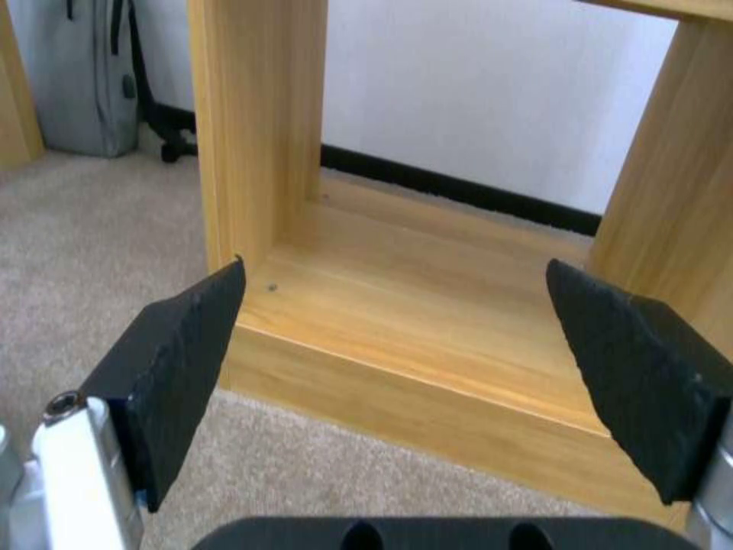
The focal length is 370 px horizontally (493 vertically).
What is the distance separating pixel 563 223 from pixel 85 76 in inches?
47.53

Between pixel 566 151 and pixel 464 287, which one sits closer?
pixel 464 287

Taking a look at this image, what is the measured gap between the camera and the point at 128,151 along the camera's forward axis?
0.942 metres

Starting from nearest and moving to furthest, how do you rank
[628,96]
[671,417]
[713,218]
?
[671,417] < [713,218] < [628,96]

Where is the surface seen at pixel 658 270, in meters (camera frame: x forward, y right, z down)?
(0.517, 0.409, -0.006)

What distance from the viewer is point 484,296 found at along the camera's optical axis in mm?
565

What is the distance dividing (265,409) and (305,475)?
3.62 inches

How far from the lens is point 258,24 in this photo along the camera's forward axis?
0.416 metres

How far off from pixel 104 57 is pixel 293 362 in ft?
2.627

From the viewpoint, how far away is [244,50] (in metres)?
0.396

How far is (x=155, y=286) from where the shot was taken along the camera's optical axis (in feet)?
2.047

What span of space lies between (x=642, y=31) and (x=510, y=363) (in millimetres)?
725

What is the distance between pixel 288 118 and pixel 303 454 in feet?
1.169

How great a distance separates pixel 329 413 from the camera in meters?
0.484

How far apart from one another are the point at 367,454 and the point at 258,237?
260 mm

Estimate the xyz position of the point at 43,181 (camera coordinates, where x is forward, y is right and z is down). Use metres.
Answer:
(0.796, -0.700, -0.154)

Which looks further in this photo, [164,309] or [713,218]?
[713,218]

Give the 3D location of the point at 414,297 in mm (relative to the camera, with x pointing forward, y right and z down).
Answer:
(540, 68, 23)

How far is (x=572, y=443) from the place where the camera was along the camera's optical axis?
42.6 cm

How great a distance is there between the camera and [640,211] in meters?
0.580

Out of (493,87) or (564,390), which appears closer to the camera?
(564,390)

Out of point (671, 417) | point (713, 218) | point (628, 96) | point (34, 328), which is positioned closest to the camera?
point (671, 417)

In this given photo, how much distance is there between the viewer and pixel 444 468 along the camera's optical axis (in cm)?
47.2
